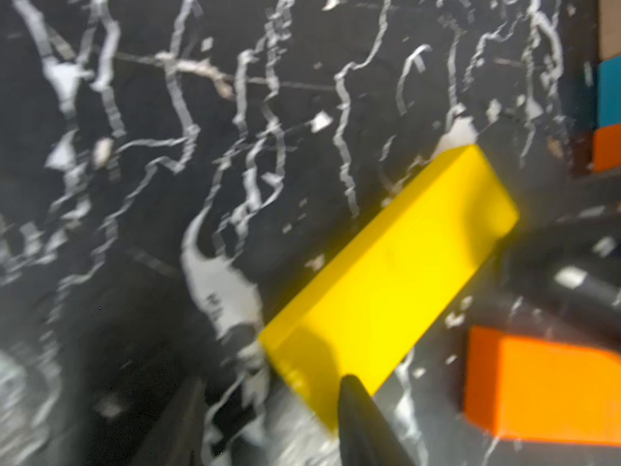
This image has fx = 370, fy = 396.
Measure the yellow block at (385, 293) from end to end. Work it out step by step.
Physical span ≈ 8.6 cm
Edge pixels: (291, 388), (498, 181)
Span in pixels = √((498 − 291)² + (388 − 181)²) = 293 px
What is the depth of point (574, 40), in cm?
16.2
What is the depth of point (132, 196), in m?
0.102
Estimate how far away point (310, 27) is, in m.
0.124
